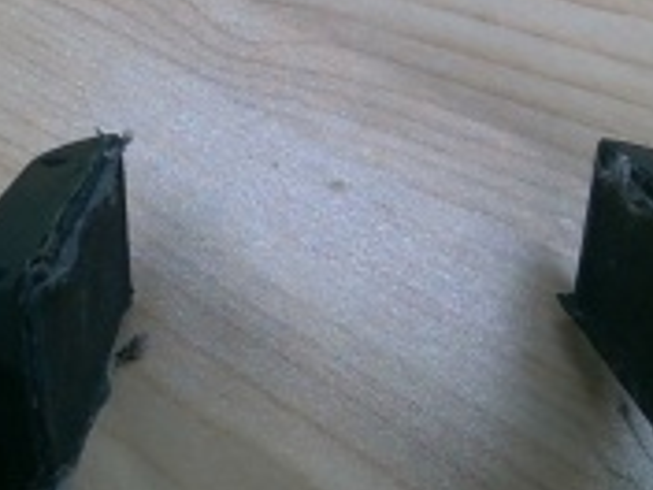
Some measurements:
larger camera distance the point at <68, 358> or the point at <602, 332>: the point at <602, 332>
depth at the point at <257, 376>: 0.103 m
closer: the point at <547, 313> or the point at <38, 220>: the point at <38, 220>
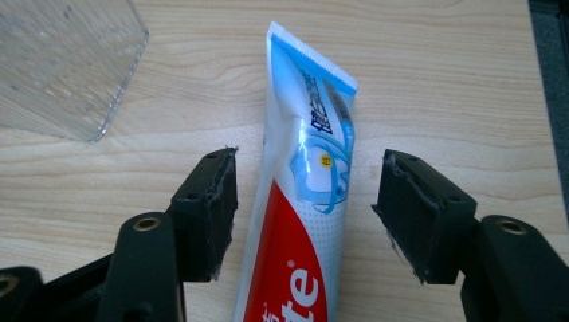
depth at the point at <150, 133>: 0.156 m
closer: the point at <168, 116> or the point at <454, 306>: the point at <454, 306>
